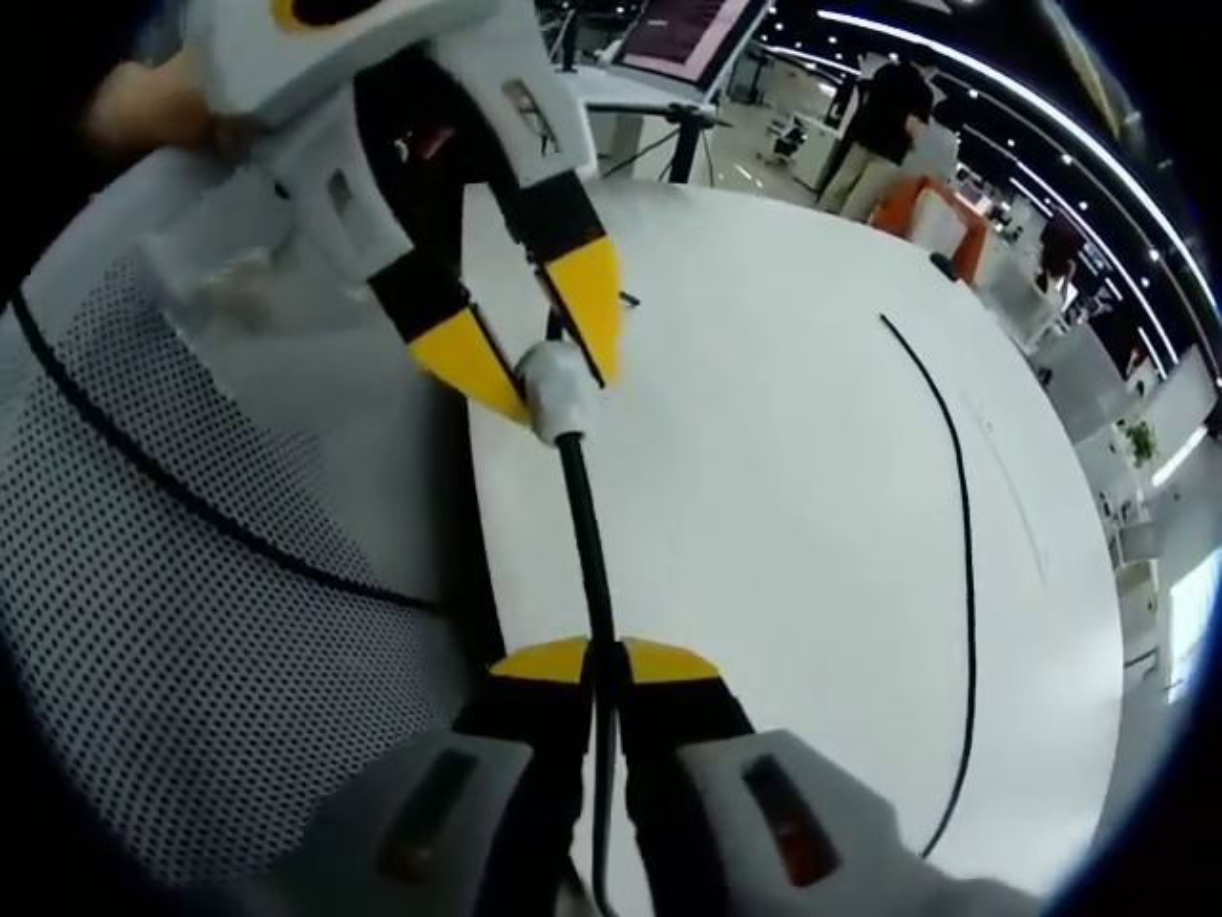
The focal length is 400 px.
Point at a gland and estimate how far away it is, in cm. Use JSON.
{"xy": [558, 392], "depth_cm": 10.8}
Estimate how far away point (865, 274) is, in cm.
47.4
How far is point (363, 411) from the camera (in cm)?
23.3
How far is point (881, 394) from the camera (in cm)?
32.8
